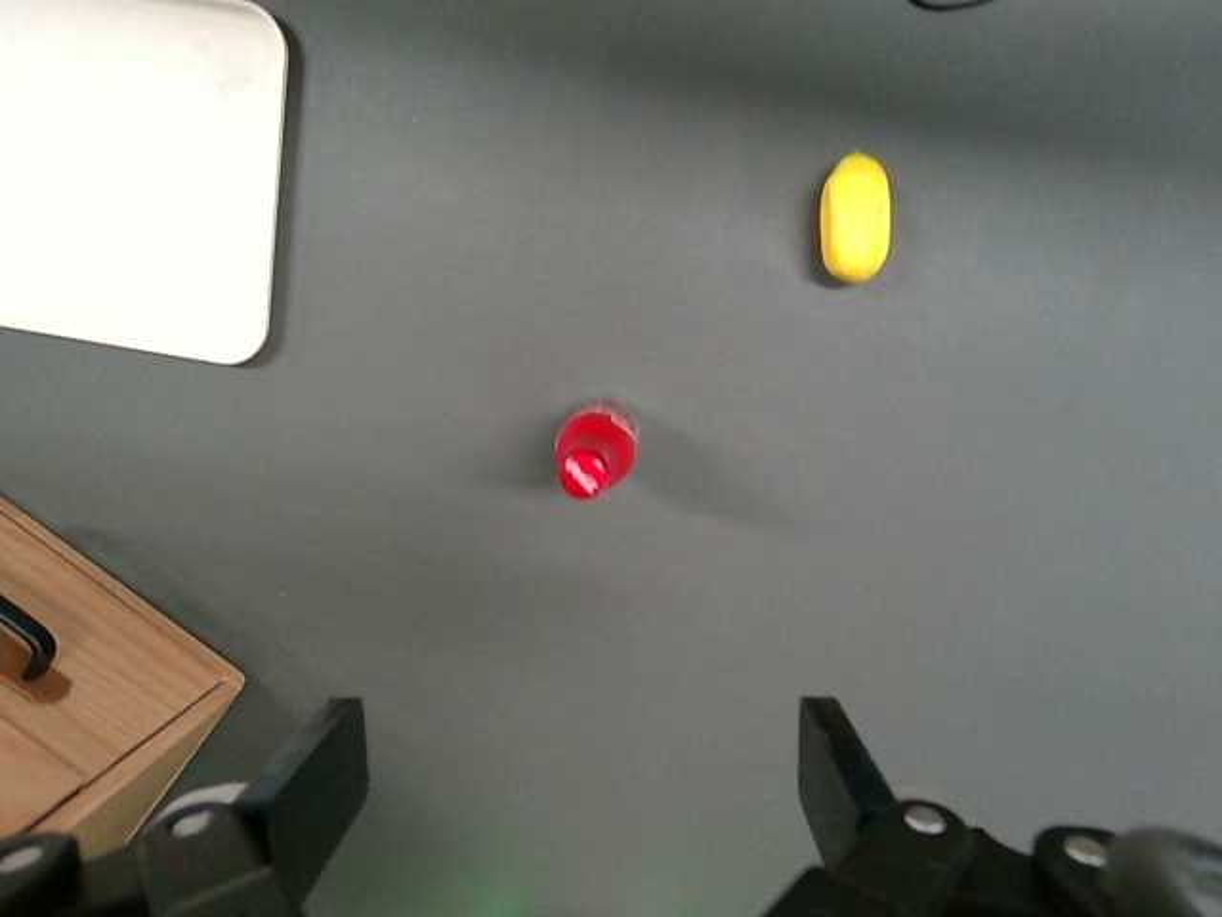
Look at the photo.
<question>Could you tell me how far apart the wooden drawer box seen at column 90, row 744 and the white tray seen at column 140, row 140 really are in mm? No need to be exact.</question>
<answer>I get 440 mm.</answer>
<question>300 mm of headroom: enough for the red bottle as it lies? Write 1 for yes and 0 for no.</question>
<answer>1</answer>
